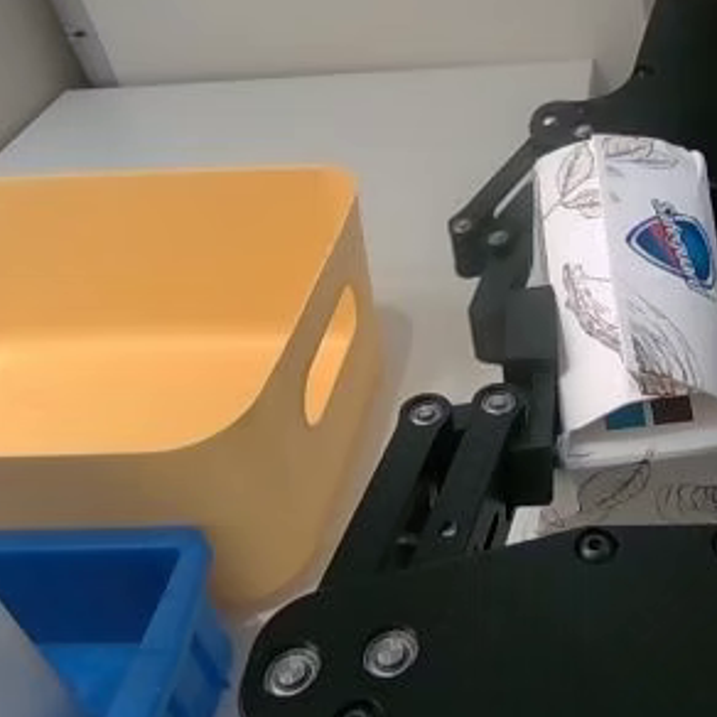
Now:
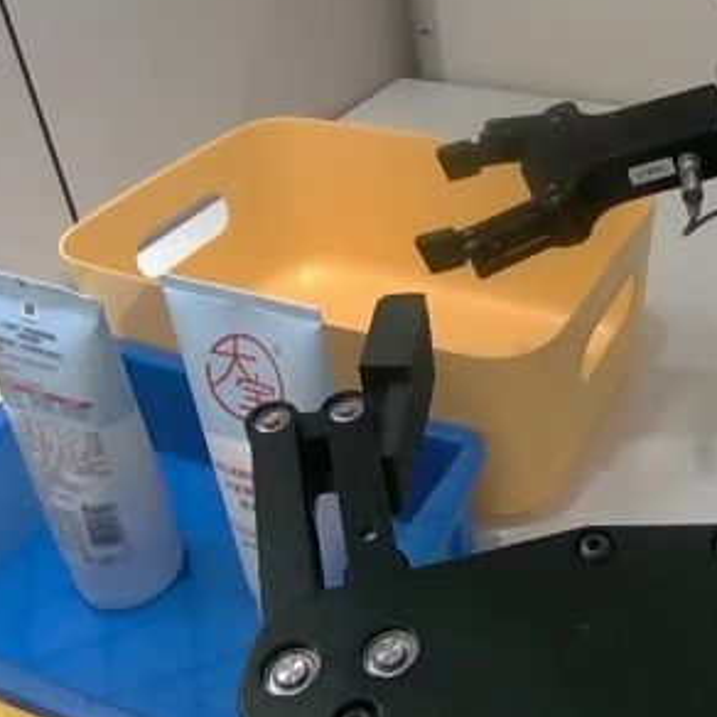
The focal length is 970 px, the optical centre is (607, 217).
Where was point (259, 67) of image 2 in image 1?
out of view
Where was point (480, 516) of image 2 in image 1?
[228, 609]
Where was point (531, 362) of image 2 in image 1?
[236, 434]
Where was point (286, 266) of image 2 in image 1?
out of view
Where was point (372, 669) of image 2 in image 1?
on the gripper
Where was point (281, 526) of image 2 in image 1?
on the gripper
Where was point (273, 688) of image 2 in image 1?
on the gripper
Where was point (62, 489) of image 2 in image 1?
out of view
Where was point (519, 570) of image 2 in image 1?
on the gripper
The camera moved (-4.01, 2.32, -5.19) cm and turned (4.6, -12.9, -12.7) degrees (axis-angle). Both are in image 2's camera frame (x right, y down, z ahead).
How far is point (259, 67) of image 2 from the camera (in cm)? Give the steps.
Same point in image 1: out of view, so can't triangulate
Depth by eye: about 78.7 cm
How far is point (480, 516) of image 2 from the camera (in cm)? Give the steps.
Same point in image 1: (228, 609)
Lens distortion: small
Corrected for the turn = (228, 609) rotated by (-4.6, 12.9, 12.7) degrees = (373, 604)
Parallax in x = 373 - 480 = -107 px
Pixels from centre = 373 - 607 = -234 px
Depth = (focal length * move right - pixels from centre * move ahead) / parallax = (970 * (-4.01) - (-234) * (-5.19)) / (-107) = (-3889.7 - 1214.46) / (-107) = -5104.16 / (-107) = 47.7 cm
